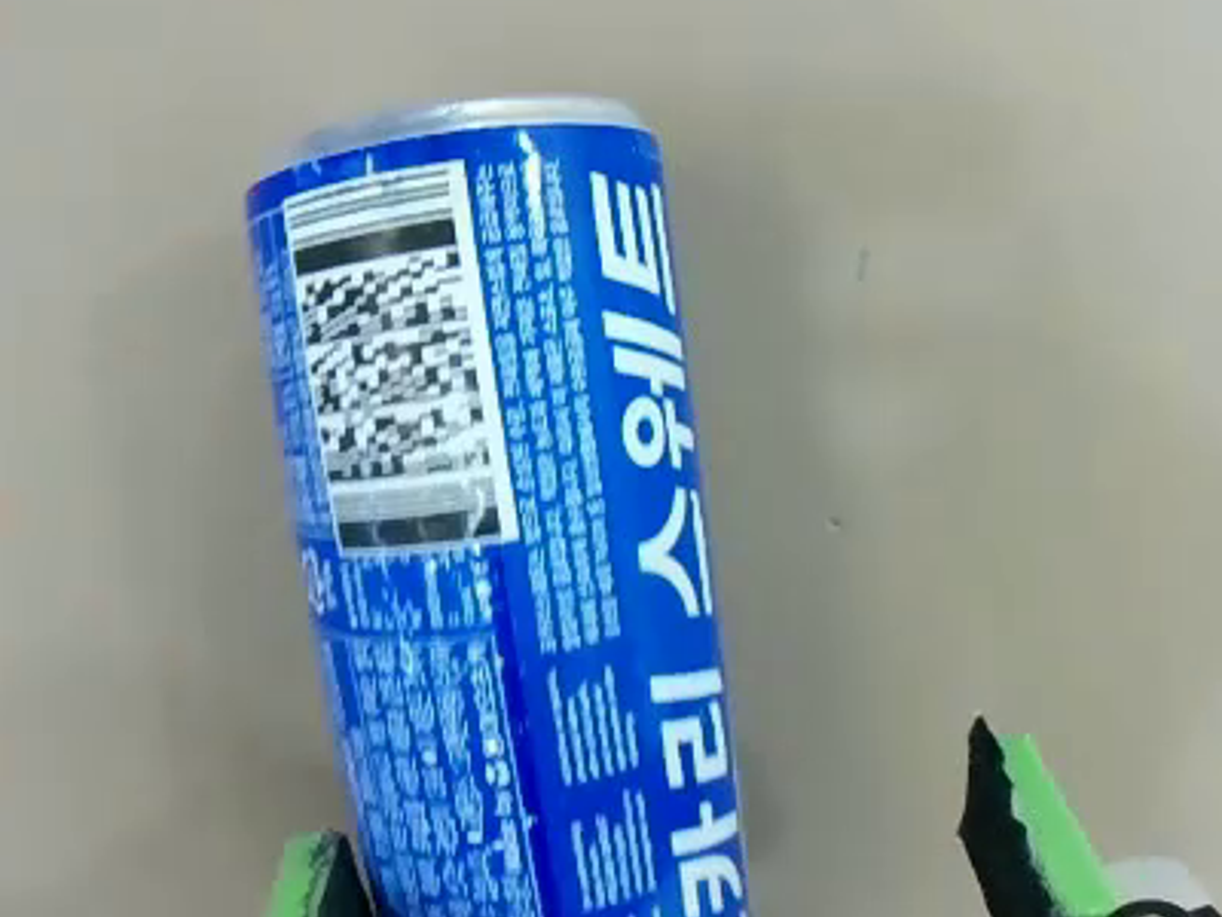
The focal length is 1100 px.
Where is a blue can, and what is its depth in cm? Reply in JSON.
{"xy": [462, 261], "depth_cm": 11.5}
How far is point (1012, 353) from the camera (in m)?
0.171
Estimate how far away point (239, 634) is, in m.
0.176
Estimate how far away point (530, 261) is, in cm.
11.7
